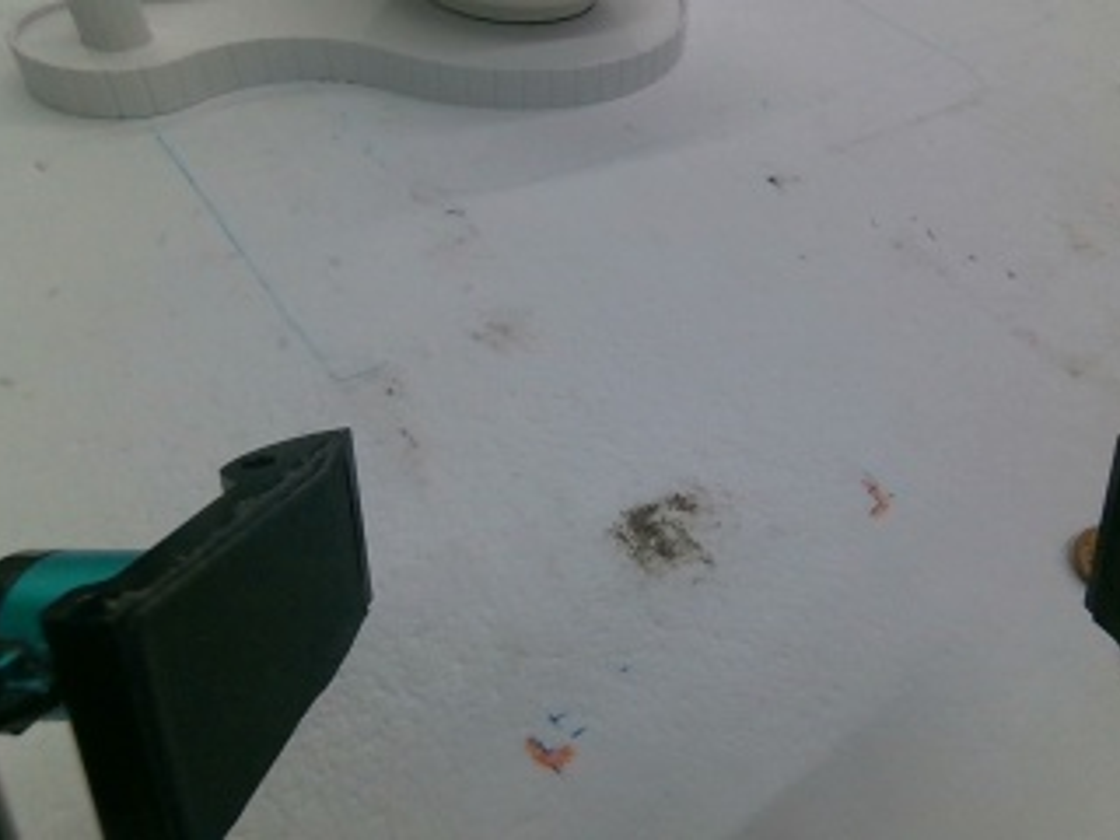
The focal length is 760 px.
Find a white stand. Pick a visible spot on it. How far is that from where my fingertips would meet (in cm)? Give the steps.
Where the fingertips would meet: pixel (716, 470), depth ~ 11.4 cm
White stand: pixel (117, 61), depth ~ 24.4 cm
Ahead = object depth - fingertip depth = 24.4 - 11.4 = 13.0 cm
Right of the fingertips ~ -18.2 cm
Down from the fingertips ~ -12.4 cm
Total distance = sqrt(ahead**2 + right**2 + down**2) = sqrt(13.0**2 + (-18.2)**2 + (-12.4)**2) = 25.6 cm
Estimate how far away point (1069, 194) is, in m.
0.304
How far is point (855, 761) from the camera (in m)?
0.149
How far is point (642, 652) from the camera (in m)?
0.157
